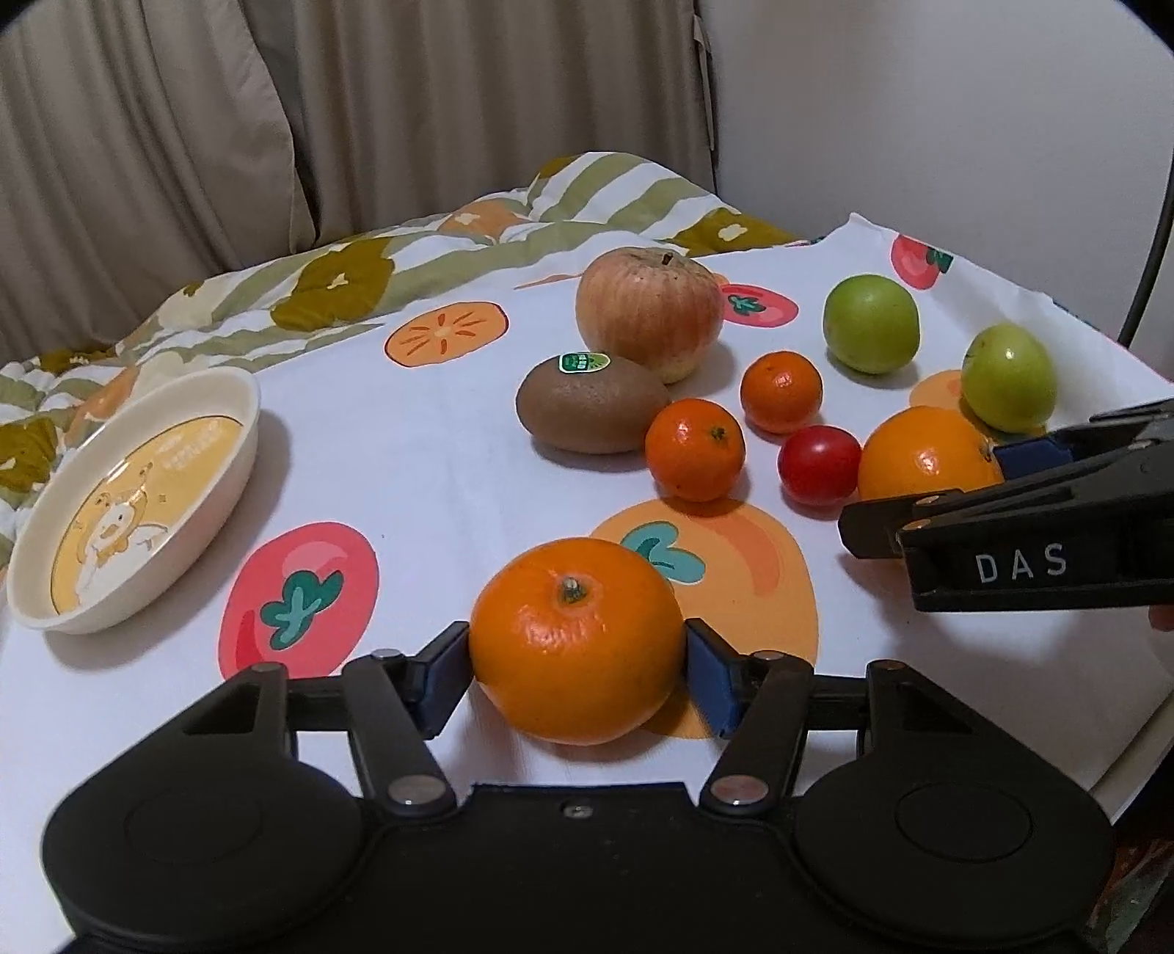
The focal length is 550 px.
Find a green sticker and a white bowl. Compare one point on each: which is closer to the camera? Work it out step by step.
Green sticker: pixel (580, 362), depth ~ 21.7 cm
White bowl: pixel (144, 494), depth ~ 25.1 cm
Comparison: 21.7 < 25.1
Answer: green sticker
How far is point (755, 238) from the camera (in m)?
0.757
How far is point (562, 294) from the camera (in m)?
0.351
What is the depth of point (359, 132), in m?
0.992
